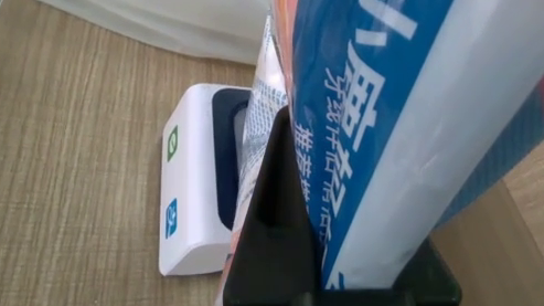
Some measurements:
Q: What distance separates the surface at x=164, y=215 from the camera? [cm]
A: 18.9
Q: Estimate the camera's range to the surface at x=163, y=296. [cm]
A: 17.7
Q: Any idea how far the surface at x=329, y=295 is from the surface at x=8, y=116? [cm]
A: 19.9
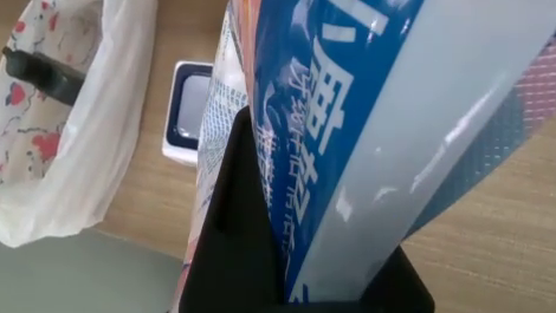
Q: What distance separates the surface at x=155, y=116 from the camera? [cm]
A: 47.9
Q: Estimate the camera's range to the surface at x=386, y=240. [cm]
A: 6.2
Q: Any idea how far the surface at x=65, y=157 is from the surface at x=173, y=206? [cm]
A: 13.1
